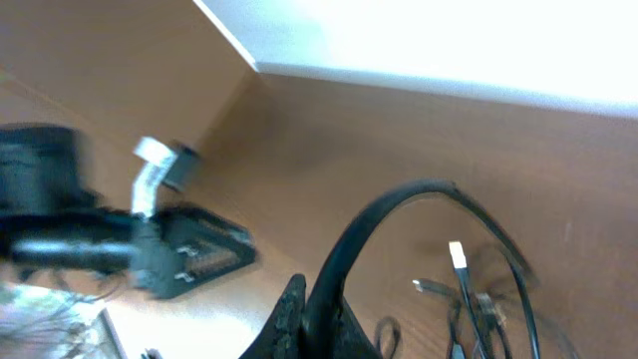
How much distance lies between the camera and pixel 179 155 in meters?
0.300

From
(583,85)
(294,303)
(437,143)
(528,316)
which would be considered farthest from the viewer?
(437,143)

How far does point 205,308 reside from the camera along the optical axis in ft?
2.133

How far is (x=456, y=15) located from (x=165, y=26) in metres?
0.703

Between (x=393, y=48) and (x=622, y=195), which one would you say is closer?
(x=622, y=195)

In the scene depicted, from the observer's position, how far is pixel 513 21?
42.1 centimetres

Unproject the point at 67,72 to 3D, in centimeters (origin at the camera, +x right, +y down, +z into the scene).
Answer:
(-55.2, -23.4, 71.0)

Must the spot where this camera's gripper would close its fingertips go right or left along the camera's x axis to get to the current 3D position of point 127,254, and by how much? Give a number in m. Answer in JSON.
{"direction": "left", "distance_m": 0.162}

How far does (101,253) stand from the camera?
271 millimetres

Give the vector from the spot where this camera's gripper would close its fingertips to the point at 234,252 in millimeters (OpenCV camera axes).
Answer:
(-72, 31, 190)

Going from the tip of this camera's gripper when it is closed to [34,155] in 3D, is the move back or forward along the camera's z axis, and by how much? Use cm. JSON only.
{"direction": "forward", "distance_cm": 14.4}

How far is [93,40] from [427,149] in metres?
0.763

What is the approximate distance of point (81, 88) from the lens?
2.411 ft

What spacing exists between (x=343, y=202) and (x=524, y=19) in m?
0.381

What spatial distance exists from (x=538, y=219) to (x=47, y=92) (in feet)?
3.123

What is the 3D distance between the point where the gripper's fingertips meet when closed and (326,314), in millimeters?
26

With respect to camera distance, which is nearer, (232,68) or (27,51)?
(27,51)

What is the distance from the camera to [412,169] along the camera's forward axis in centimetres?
55.9

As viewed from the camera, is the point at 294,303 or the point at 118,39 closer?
the point at 294,303

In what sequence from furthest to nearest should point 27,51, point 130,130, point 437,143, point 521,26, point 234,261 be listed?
point 130,130
point 27,51
point 437,143
point 521,26
point 234,261

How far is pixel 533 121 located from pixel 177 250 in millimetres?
517

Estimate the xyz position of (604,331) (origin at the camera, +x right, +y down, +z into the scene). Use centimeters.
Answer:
(30.6, 16.3, 34.1)

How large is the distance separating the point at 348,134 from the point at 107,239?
49.6 cm

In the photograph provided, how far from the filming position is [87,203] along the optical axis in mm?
280

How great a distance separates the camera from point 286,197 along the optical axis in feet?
2.240

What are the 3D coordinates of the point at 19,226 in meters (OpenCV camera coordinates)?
(-0.238, 0.039, 0.257)

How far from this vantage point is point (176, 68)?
86.5 cm
